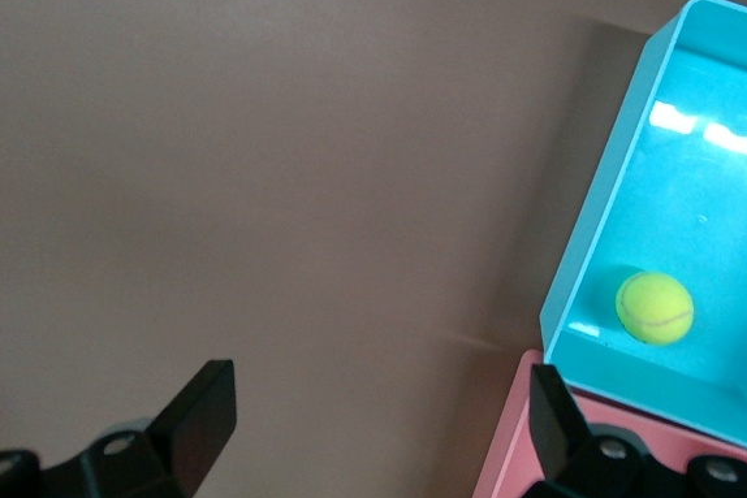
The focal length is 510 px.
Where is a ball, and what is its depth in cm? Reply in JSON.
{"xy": [653, 308], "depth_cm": 43.9}
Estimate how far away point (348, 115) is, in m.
0.497
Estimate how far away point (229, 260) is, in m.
0.523
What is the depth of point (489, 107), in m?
0.486
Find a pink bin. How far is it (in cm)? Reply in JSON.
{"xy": [501, 464], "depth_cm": 42.6}
